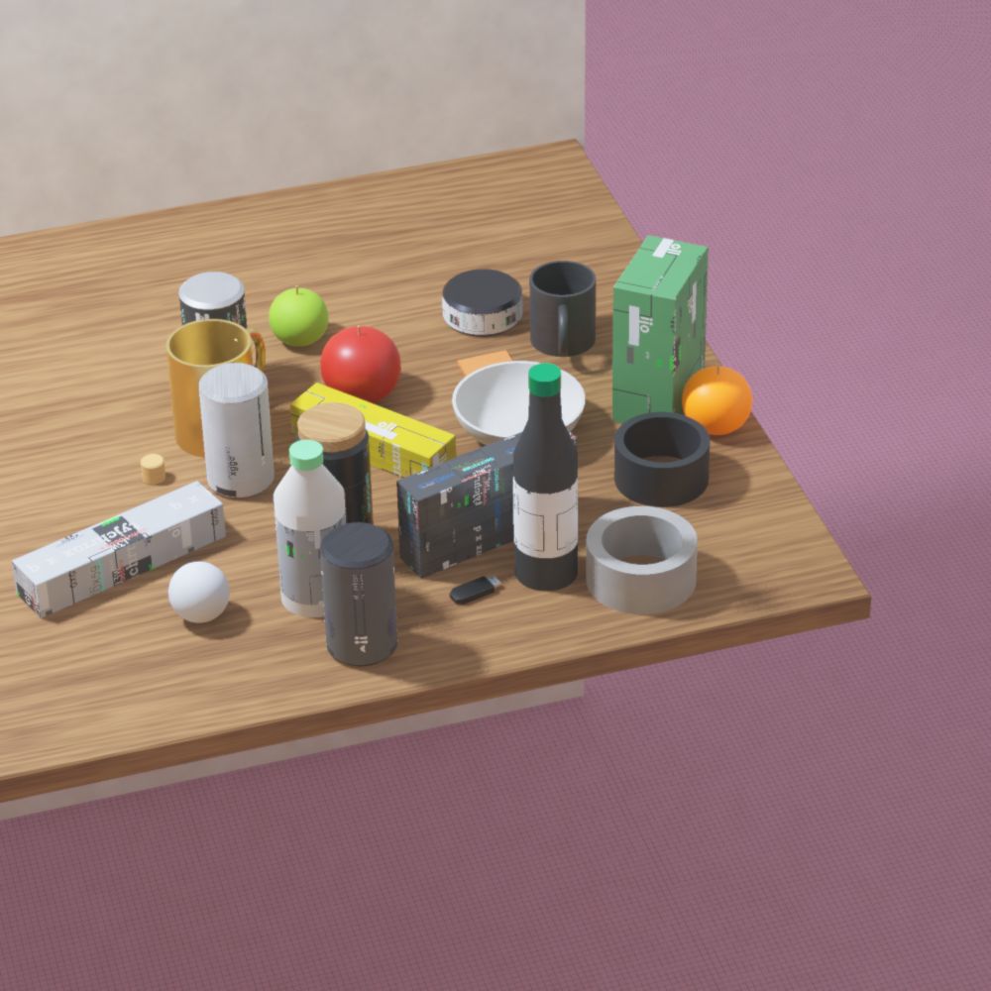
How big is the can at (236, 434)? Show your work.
True span: about 13.3 cm
Opposite edges: (231, 363), (242, 497)
Apparent span = sqrt((242 - 231)^2 + (497 - 363)^2) = 134 px
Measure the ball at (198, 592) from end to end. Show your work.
True span: about 5.6 cm
Opposite edges: (168, 592), (229, 592)
Apparent span = 229 - 168 = 61 px
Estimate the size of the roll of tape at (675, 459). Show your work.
True span: about 9.2 cm
Opposite edges: (614, 459), (709, 459)
Apparent span = 709 - 614 = 95 px
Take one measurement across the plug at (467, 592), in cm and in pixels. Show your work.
True span: about 5.0 cm
Opposite edges: (451, 599), (497, 580)
Apparent span = sqrt((497 - 451)^2 + (599 - 580)^2) = 50 px
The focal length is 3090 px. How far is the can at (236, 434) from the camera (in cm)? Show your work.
Distance = focal length * true span / apparent span = 3090 * 13.3 / 134 = 306.7 cm
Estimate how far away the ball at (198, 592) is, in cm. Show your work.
Distance = focal length * true span / apparent span = 3090 * 5.6 / 61 = 283.7 cm
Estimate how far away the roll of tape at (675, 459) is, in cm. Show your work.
Distance = focal length * true span / apparent span = 3090 * 9.2 / 95 = 299.2 cm
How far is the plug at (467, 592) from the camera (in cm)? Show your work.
Distance = focal length * true span / apparent span = 3090 * 5.0 / 50 = 309.0 cm
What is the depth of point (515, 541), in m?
2.91
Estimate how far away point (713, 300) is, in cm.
485.6
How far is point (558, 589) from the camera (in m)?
2.92
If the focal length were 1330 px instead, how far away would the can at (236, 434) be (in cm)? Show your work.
Distance = focal length * true span / apparent span = 1330 * 13.3 / 134 = 132.0 cm
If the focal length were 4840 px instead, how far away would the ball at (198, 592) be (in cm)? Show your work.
Distance = focal length * true span / apparent span = 4840 * 5.6 / 61 = 444.3 cm
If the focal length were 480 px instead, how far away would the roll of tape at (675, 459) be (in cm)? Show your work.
Distance = focal length * true span / apparent span = 480 * 9.2 / 95 = 46.5 cm
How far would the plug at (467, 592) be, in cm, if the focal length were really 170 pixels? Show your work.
Distance = focal length * true span / apparent span = 170 * 5.0 / 50 = 17.0 cm
